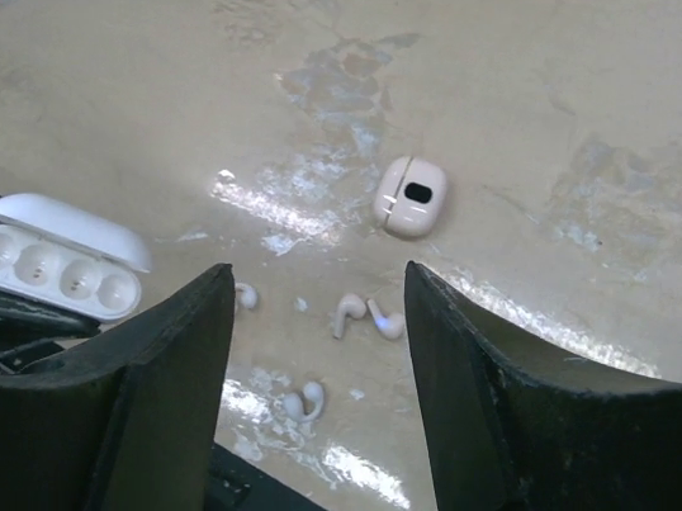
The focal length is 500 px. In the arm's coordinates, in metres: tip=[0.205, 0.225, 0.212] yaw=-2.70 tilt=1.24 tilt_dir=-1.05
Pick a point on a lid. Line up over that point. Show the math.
Lid: pixel (46, 216)
Going straight down, the gripper lands at: (383, 343)
Gap right in the picture ≈ -0.109 m
Gap up in the picture ≈ 0.029 m
Picture right, in the arm's axes = (cos(yaw), sin(yaw)) = (cos(-2.70), sin(-2.70)) = (-0.904, -0.427)
Picture up, in the arm's axes = (-sin(yaw), cos(yaw)) = (0.427, -0.904)
Move = gap right * picture right + gap up * picture up = -0.109 * (-0.904, -0.427) + 0.029 * (0.427, -0.904) = (0.111, 0.020) m
Target = tip + move = (0.205, 0.225) + (0.111, 0.020) = (0.316, 0.245) m
Length of the move = sqrt(0.111^2 + 0.020^2) = 0.113 m
Lined up to begin with (within 0.02 m)? 0.113 >= 0.02, so no
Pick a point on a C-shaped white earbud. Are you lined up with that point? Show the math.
C-shaped white earbud: pixel (245, 292)
Going straight down, the gripper lands at: (383, 343)
Gap right in the picture ≈ -0.095 m
Gap up in the picture ≈ 0.036 m
Picture right, in the arm's axes = (cos(yaw), sin(yaw)) = (cos(-2.70), sin(-2.70)) = (-0.904, -0.427)
Picture up, in the arm's axes = (-sin(yaw), cos(yaw)) = (0.427, -0.904)
Move = gap right * picture right + gap up * picture up = -0.095 * (-0.904, -0.427) + 0.036 * (0.427, -0.904) = (0.101, 0.008) m
Target = tip + move = (0.205, 0.225) + (0.101, 0.008) = (0.306, 0.233) m
Length of the move = sqrt(0.101^2 + 0.008^2) = 0.101 m
Lined up (within 0.02 m)? 0.101 >= 0.02, so no
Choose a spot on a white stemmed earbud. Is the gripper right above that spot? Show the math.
White stemmed earbud: pixel (313, 389)
Going straight down, the gripper lands at: (383, 343)
Gap right in the picture ≈ -0.046 m
Gap up in the picture ≈ -0.029 m
Picture right, in the arm's axes = (cos(yaw), sin(yaw)) = (cos(-2.70), sin(-2.70)) = (-0.904, -0.427)
Picture up, in the arm's axes = (-sin(yaw), cos(yaw)) = (0.427, -0.904)
Move = gap right * picture right + gap up * picture up = -0.046 * (-0.904, -0.427) + (-0.029) * (0.427, -0.904) = (0.029, 0.046) m
Target = tip + move = (0.205, 0.225) + (0.029, 0.046) = (0.234, 0.271) m
Length of the move = sqrt(0.029^2 + 0.046^2) = 0.054 m
Lined up (within 0.02 m)? 0.054 >= 0.02, so no
